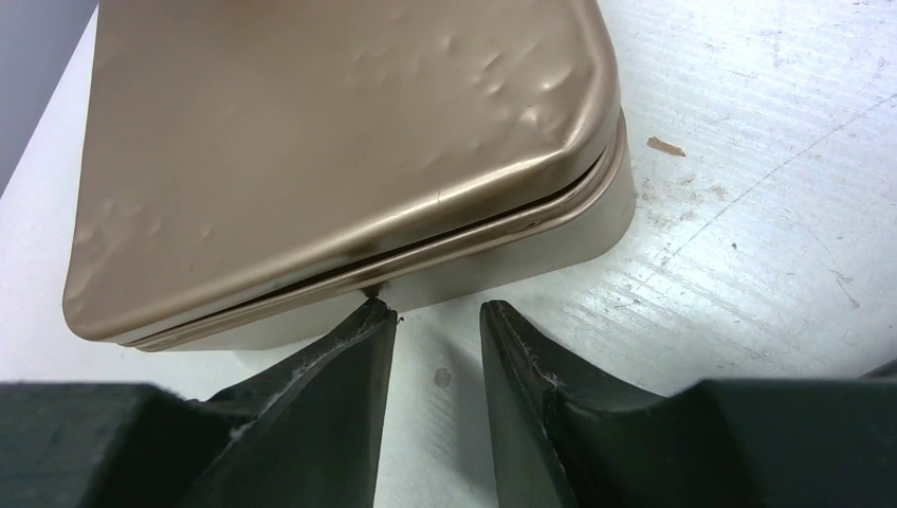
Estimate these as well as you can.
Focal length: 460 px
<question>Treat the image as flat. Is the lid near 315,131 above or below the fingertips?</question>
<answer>Above.</answer>
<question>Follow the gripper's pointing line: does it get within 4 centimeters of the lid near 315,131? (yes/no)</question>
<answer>No.</answer>
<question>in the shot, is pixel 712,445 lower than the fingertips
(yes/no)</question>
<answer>Yes.</answer>
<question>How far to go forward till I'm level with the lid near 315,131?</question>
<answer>0.020 meters.</answer>
